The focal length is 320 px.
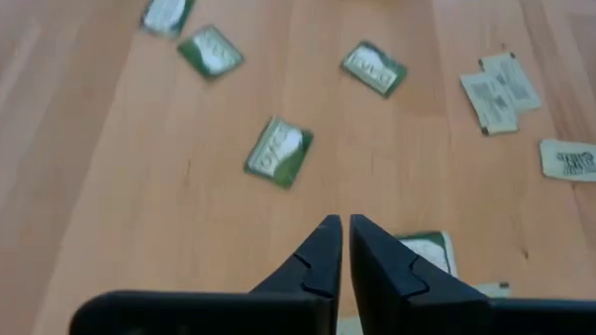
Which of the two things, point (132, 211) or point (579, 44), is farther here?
point (579, 44)

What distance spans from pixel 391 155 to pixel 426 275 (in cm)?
20.0

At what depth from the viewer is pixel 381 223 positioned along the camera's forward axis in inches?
9.13

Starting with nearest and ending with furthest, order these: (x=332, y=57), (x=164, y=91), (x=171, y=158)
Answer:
1. (x=171, y=158)
2. (x=164, y=91)
3. (x=332, y=57)

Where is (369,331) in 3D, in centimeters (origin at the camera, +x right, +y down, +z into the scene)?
(1.8, 4.1, 7.9)

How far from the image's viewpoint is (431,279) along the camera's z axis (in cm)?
6.2

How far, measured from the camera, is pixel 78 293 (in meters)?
0.206

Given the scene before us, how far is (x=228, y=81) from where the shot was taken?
0.278 metres

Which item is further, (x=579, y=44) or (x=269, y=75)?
(x=579, y=44)

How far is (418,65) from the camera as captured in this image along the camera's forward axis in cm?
29.3

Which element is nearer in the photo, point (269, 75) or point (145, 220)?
point (145, 220)

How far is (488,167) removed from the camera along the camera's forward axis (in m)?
0.253

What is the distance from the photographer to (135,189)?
23.6 cm

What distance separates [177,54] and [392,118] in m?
0.196

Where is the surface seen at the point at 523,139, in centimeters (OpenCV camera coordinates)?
(19.1, -2.4, 26.4)

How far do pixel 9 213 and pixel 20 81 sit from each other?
4.55 inches

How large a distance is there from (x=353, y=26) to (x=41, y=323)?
33.4 centimetres

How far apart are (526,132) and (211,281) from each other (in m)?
0.279

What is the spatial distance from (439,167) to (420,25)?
15.3 cm

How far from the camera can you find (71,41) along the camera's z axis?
29.0cm

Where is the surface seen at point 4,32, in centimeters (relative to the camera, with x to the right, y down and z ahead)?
(-25.9, -11.9, 29.1)

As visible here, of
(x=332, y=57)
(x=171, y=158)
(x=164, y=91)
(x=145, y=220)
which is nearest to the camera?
(x=145, y=220)

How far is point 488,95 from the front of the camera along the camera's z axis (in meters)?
0.279
